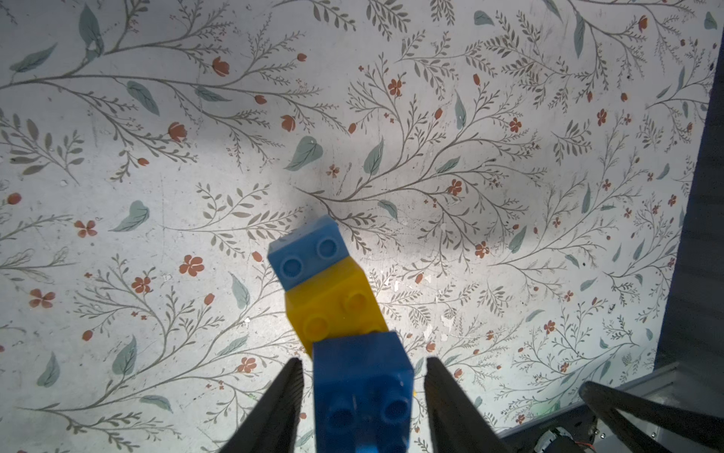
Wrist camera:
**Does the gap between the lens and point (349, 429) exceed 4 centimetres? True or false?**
true

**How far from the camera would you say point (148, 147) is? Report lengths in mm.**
approx. 177 millimetres

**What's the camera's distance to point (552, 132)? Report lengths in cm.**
approx. 27.9 centimetres

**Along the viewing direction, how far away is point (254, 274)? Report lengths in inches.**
approx. 8.4 inches

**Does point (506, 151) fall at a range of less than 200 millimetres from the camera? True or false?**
false

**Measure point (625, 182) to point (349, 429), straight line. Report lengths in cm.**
approx. 44.3 centimetres

